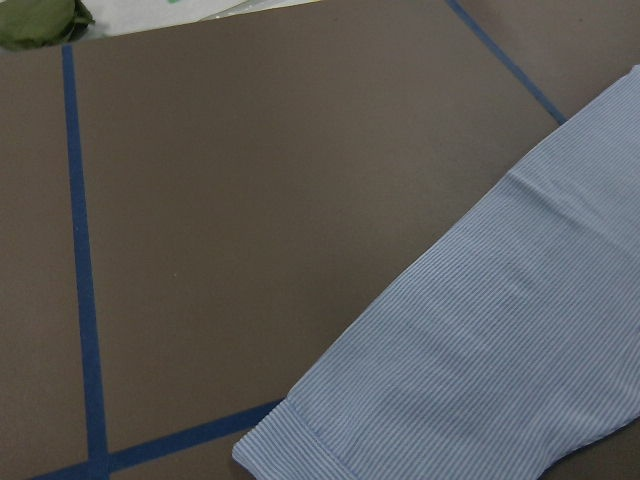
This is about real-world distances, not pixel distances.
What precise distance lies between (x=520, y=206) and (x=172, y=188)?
25.5 cm

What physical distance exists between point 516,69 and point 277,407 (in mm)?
371

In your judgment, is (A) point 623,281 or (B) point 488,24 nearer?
(A) point 623,281

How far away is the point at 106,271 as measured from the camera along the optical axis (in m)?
0.299

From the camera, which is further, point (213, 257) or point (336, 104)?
point (336, 104)

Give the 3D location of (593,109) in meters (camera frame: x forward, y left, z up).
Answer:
(0.405, -0.239, 0.117)

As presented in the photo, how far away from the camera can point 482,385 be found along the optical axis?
0.876 feet

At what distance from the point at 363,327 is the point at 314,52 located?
0.276 meters

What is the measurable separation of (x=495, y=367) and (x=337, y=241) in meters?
0.126

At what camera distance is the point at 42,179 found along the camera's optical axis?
1.111ft

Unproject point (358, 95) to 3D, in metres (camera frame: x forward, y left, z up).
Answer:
(0.404, -0.033, 0.128)

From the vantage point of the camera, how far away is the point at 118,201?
1.084ft

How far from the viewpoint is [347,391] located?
26.3 centimetres

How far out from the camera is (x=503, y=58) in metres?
0.441

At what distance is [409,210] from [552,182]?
0.384 ft

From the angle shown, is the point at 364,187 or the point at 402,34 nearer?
the point at 364,187

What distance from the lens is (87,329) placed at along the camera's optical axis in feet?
0.911

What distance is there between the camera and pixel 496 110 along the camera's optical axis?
1.315 ft

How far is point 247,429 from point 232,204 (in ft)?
0.506

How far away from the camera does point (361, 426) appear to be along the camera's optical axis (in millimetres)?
252

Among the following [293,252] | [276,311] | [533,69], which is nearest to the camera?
[276,311]

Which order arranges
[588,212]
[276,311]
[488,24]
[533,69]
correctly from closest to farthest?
[276,311] < [588,212] < [533,69] < [488,24]

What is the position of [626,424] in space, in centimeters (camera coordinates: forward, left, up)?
(25.9, -17.1, -10.2)
